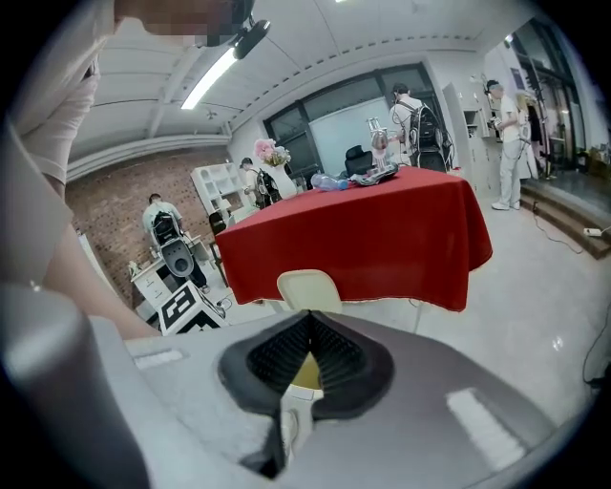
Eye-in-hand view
Operator: Find the distance between pixel <356, 289> and the camera. Measure in cm. A rough figure will do. Don't use digits.
Robot: thirty-seven centimetres
Operator: Find the distance between pixel <383, 265> and the camera. Measure in cm. A rough figure will do. Don't use digits.
Robot: thirty centimetres
Operator: Find the distance between pixel <230, 132> and the camera. Measure in cm. A rough figure will do. Don't use digits.
Robot: two hundred seventy-three centimetres
Operator: Find the distance between pixel <371, 122> and the camera. Measure in cm. A rough figure will do. Don't use digits.
Robot: forty-six centimetres
Operator: Find the distance between pixel <303, 132> and the camera. Measure in cm. A rough figure will do. Don't use digits.
Robot: two hundred seventy-two centimetres
